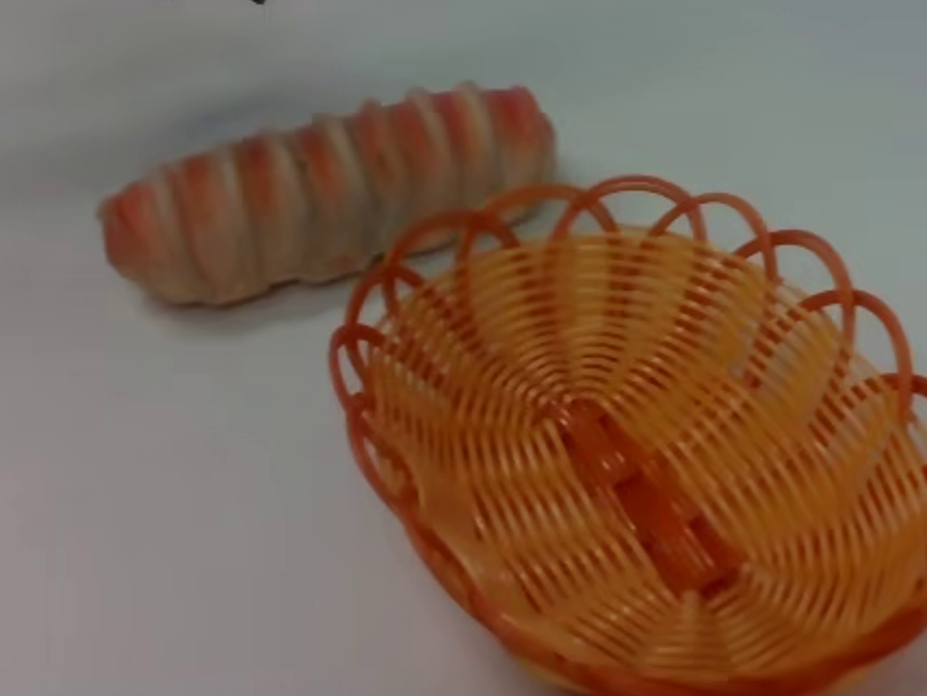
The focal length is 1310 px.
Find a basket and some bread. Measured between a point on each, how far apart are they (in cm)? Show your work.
Basket: pixel (657, 478), depth ≈ 32.1 cm
Bread: pixel (319, 198), depth ≈ 40.5 cm
Offset across the image ≈ 12.3 cm
Depth offset = 40.5 - 32.1 = 8.4 cm
Straight-line distance = √(offset across the image² + depth offset²) = √(12.3² + 8.4²) = 14.9 cm
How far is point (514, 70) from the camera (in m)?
0.55
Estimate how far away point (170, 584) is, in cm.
31.4
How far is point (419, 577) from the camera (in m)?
0.31
